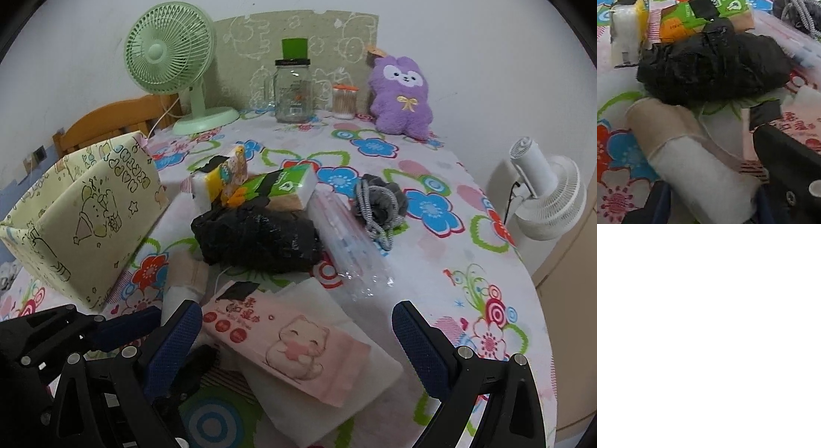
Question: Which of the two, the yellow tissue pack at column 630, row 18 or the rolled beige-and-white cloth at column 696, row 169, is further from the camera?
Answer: The yellow tissue pack

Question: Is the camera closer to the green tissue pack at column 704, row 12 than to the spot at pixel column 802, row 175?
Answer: No

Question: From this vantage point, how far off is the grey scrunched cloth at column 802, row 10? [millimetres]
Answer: Around 200 millimetres

